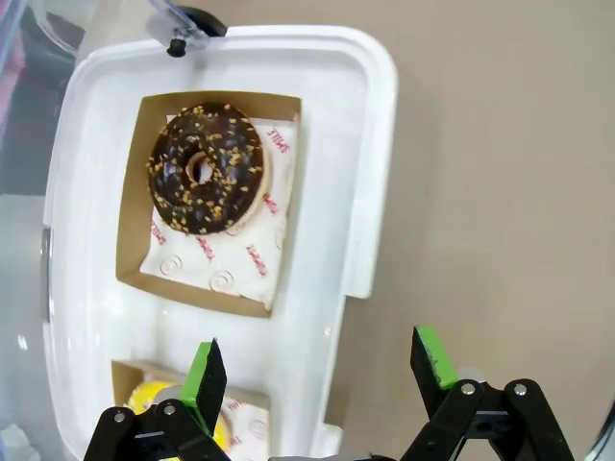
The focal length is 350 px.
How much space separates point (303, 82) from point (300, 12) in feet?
0.23

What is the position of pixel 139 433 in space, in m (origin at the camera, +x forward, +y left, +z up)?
(0.083, 0.050, -0.059)

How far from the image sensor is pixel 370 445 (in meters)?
0.24

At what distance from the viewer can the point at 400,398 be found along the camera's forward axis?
23.2cm

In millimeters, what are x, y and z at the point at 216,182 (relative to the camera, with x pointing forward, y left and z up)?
(214, 57, 33)

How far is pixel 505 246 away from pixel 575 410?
6.52 inches

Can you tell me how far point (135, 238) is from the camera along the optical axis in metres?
0.25

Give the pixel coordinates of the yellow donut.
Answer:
(151, 394)

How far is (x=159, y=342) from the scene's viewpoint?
0.875 ft

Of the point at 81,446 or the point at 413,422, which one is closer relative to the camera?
the point at 413,422

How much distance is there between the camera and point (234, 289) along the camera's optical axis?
249 millimetres

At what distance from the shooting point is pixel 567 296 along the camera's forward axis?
20.5 centimetres

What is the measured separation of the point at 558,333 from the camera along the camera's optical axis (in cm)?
20.7

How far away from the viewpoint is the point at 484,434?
0.09m

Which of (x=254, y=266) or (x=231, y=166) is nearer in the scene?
(x=231, y=166)

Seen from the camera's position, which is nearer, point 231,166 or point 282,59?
point 231,166

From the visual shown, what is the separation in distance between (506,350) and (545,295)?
1.94 inches
